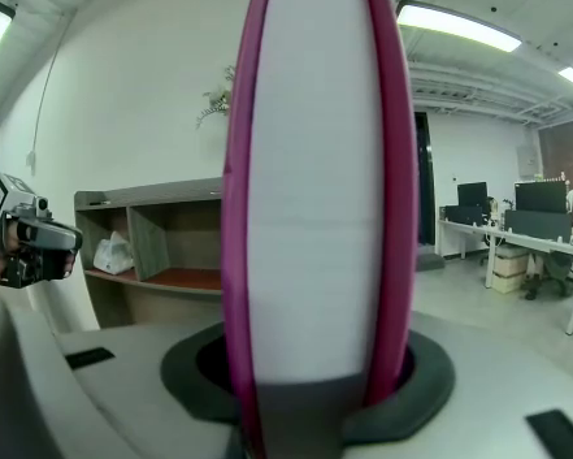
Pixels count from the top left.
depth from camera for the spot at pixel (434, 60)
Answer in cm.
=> Around 140.3 cm.
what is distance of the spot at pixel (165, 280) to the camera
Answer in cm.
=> Around 50.6 cm.
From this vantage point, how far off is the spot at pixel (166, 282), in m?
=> Around 0.488 m.
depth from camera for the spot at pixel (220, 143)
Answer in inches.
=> Around 20.4 in.
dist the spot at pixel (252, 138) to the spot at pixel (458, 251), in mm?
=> Around 3841 mm.
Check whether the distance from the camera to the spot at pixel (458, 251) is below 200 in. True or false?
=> True.
